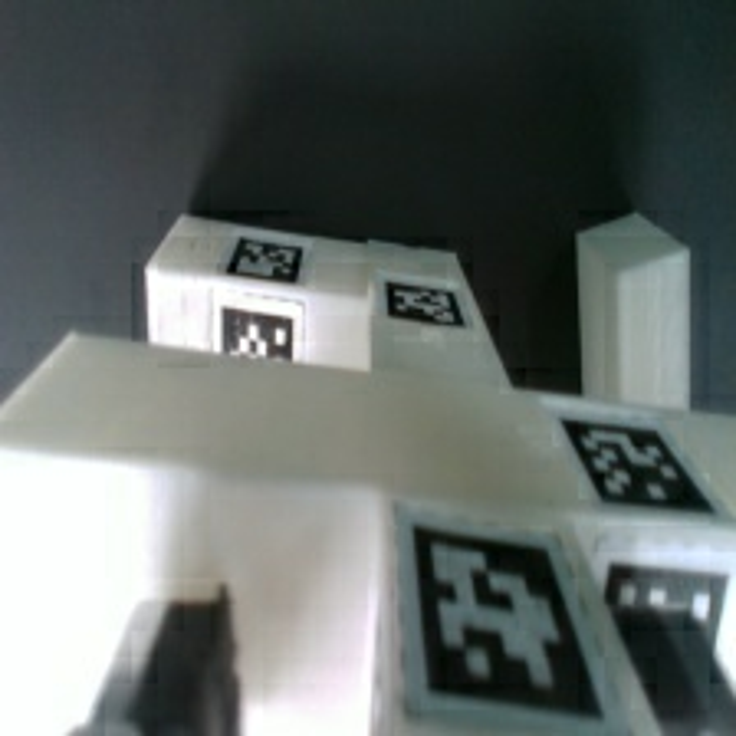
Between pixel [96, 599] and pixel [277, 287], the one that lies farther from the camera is pixel [277, 287].
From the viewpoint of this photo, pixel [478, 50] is 16.5 cm away.
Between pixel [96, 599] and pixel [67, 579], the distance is 0.4 cm.
